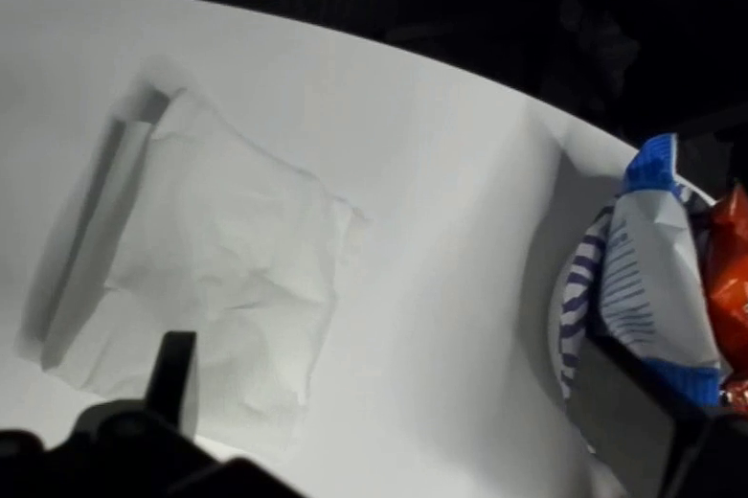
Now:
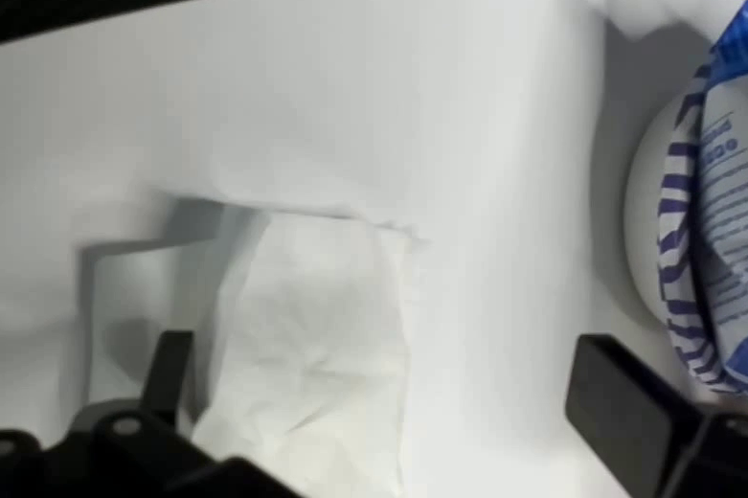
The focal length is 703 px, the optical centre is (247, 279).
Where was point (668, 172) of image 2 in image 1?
[579, 254]
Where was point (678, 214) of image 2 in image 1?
[581, 286]
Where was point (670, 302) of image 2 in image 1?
[564, 354]
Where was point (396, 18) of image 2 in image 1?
[398, 81]
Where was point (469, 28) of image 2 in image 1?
[452, 110]
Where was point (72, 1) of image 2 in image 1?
hidden
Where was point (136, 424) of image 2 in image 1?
on the gripper
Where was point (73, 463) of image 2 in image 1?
on the gripper
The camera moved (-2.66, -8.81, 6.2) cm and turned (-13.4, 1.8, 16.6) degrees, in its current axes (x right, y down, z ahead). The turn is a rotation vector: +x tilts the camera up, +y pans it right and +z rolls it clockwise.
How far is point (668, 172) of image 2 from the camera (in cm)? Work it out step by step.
In image 1: (579, 254)
Lens distortion: small
Without the rotation = (579, 254) rotated by (13.4, -1.8, -16.6) degrees = (523, -8)
Parallax in y = -8 - 172 = -180 px
Pixels from centre = -8 - 279 = -287 px
Depth = (focal length * move down - pixels from centre * move ahead) / parallax = (703 * (-8.81) - (-287) * 6.2) / (-180) = (-6193.43 - (-1779.4)) / (-180) = -4414.03 / (-180) = 24.5 cm
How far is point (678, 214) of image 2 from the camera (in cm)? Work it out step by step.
In image 1: (581, 286)
Lens distortion: small
Without the rotation = (581, 286) rotated by (13.4, -1.8, -16.6) degrees = (531, 26)
Parallax in y = 26 - 214 = -188 px
Pixels from centre = 26 - 279 = -253 px
Depth = (focal length * move down - pixels from centre * move ahead) / parallax = (703 * (-8.81) - (-253) * 6.2) / (-188) = (-6193.43 - (-1568.6)) / (-188) = -4624.83 / (-188) = 24.6 cm
